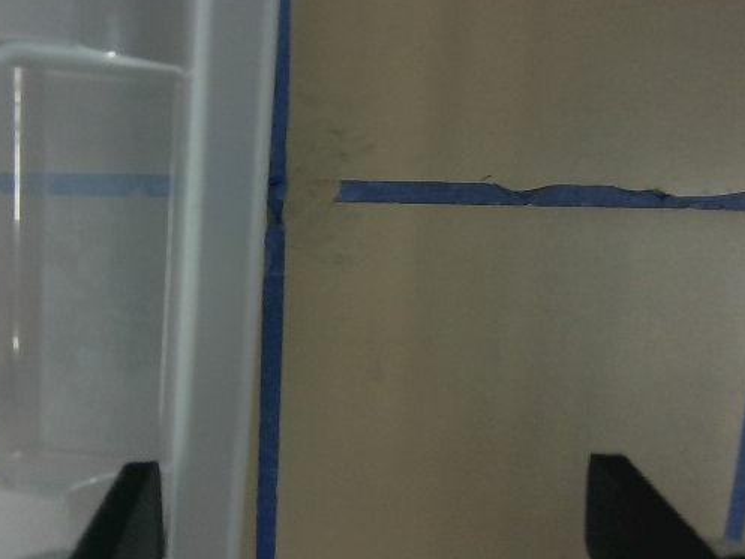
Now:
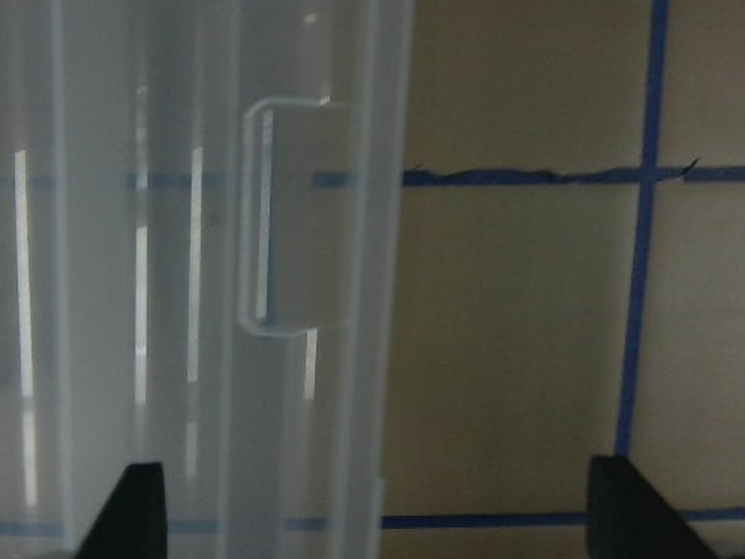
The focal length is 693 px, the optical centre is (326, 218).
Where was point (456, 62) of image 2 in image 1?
[545, 37]
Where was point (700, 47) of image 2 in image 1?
out of view
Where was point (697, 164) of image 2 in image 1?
out of view
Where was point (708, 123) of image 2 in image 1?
out of view
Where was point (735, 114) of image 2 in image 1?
out of view
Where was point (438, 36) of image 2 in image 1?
[523, 1]
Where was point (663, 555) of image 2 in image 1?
on the gripper
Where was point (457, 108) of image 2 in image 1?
[544, 100]
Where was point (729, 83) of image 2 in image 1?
out of view
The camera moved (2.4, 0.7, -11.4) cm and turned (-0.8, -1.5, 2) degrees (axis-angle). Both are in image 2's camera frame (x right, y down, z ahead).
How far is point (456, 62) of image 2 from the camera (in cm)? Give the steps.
Same point in image 1: (545, 37)
Lens distortion: small
Corrected for the turn = (545, 37) rotated by (0.8, 1.5, -2) degrees = (559, 17)
Disparity in x = 559 - 456 = 103 px
Pixels from centre = 559 - 326 = 233 px
Depth = (focal length * move right - pixels from centre * move ahead) / disparity = (693 * 2.4 - 233 * (-11.4)) / 103 = (1663.2 - (-2656.2)) / 103 = 4319.4 / 103 = 41.9 cm
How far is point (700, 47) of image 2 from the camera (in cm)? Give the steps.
Same point in image 1: out of view, so can't triangulate
Estimated depth: about 41.4 cm
